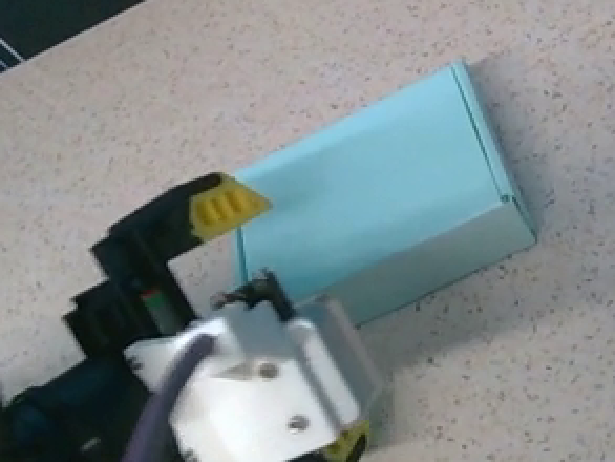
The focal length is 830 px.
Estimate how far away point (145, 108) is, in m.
0.631
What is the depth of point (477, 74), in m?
0.496
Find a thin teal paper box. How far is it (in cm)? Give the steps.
Location: (397, 200)
Edge pixels: (239, 276), (498, 151)
Span in the image = √((498 - 239)² + (276 - 151)²) = 288 px
Actual span ≈ 15.1 cm
Distance = focal length · actual span / span in the image = 830 · 15.1 / 288 = 43.5 cm
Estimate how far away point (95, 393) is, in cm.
28.9
